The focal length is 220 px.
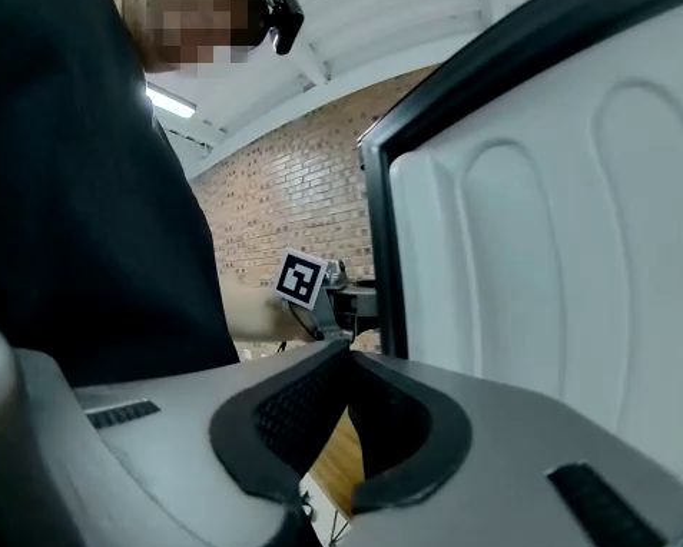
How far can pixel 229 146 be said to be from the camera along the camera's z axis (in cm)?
211.8

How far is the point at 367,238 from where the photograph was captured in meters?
1.367

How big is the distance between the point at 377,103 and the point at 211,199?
7.012 feet

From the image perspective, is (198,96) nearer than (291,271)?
No

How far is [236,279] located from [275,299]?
1.975 m

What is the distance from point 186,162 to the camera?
90.73 inches

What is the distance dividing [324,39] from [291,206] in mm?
1479

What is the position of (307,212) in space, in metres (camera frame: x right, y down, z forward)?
(-0.268, -0.464, 1.605)

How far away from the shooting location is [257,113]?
190.5cm

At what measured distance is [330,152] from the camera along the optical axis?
148.4cm

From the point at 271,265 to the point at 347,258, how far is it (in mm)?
729

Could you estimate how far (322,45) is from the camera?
1.215 m

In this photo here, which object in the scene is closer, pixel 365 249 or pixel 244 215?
pixel 365 249

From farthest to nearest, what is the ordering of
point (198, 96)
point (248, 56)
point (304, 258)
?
point (198, 96) > point (248, 56) > point (304, 258)

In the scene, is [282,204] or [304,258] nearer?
[304,258]

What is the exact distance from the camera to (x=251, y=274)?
6.338 feet

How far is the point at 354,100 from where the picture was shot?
4.467ft

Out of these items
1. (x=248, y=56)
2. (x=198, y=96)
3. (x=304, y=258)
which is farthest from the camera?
(x=198, y=96)

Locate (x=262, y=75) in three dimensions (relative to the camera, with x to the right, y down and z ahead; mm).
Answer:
(-772, -1814, 1454)

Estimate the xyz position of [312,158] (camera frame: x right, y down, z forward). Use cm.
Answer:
(-23.8, -91.5, 156.5)

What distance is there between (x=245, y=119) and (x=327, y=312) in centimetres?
272.2

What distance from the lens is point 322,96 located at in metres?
1.496

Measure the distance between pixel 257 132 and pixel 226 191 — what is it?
28.47 inches
